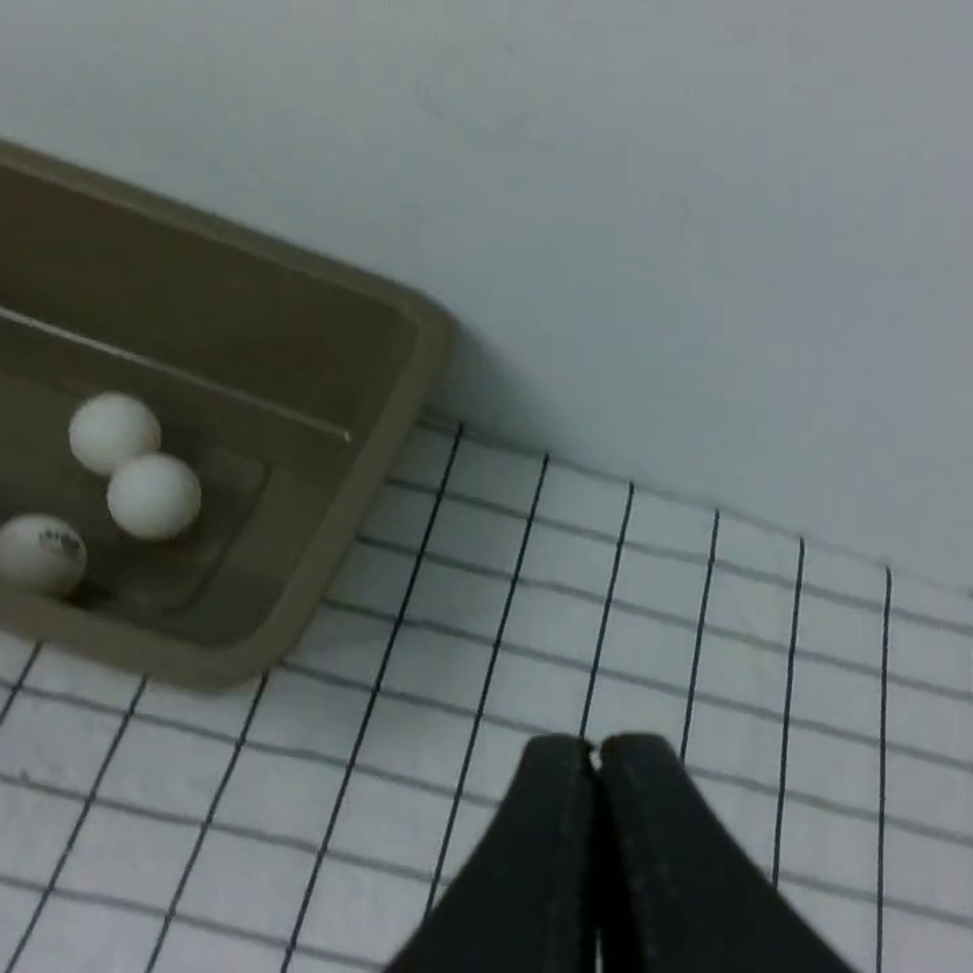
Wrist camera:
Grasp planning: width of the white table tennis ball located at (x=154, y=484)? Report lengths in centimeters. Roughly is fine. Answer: The white table tennis ball located at (x=154, y=484): about 4 cm.
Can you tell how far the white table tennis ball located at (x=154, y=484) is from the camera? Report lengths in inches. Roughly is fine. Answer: It's 21 in away.
